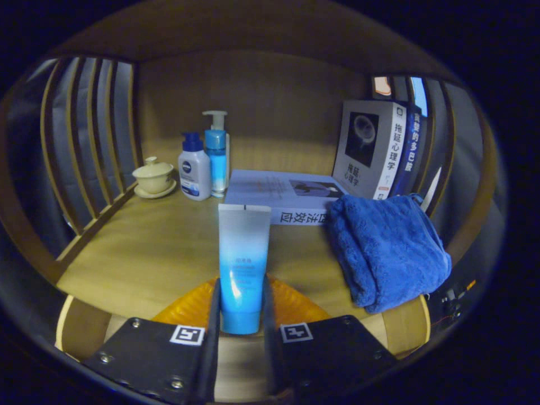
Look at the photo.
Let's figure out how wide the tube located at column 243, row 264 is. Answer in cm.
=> Roughly 3.4cm.
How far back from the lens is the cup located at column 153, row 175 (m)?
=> Its depth is about 0.295m.
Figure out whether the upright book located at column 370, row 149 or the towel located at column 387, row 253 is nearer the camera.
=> The towel is the nearer one.
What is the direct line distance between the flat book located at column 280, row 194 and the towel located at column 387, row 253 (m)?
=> About 0.197m.
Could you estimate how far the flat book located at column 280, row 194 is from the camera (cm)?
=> Roughly 29.8cm.
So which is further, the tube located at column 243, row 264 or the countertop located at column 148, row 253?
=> The countertop is farther.
